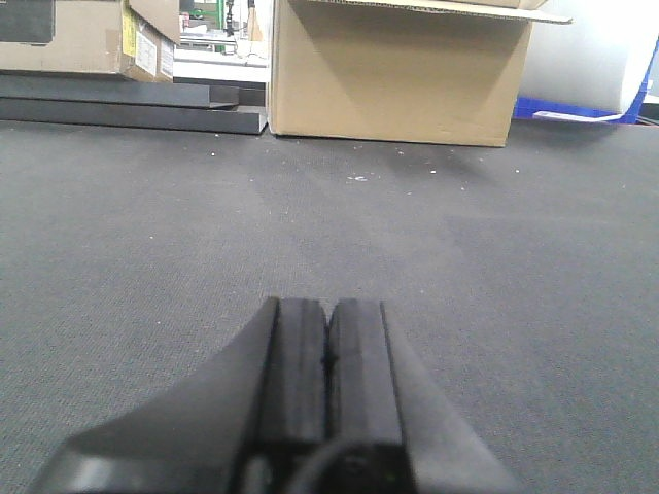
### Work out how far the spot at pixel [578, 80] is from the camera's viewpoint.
42.8in.

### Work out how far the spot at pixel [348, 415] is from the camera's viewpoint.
3.1in.

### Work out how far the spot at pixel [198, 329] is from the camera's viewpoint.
13.8in.

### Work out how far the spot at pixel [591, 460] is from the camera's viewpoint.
10.7in.

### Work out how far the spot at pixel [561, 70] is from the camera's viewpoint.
42.9in.

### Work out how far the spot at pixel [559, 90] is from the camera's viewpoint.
44.7in.

